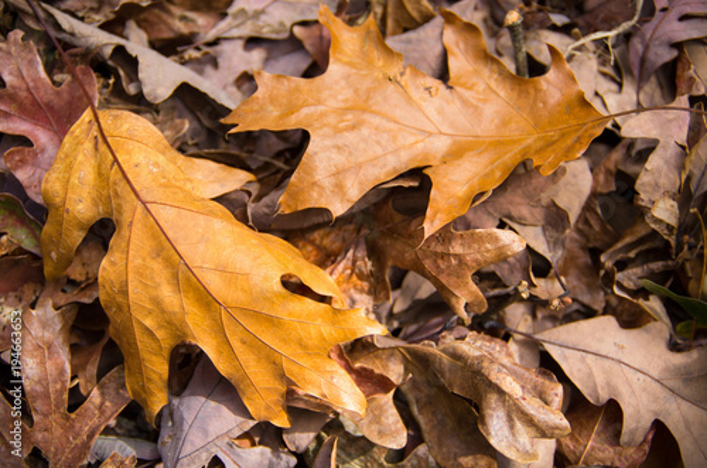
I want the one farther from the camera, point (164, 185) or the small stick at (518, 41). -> the small stick at (518, 41)
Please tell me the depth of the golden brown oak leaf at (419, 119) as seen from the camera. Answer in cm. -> 19.5 centimetres
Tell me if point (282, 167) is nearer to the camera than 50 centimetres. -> yes
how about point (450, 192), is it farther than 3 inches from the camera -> yes
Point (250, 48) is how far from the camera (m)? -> 0.231 metres
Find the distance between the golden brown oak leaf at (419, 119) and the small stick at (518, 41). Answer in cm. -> 5.7 centimetres
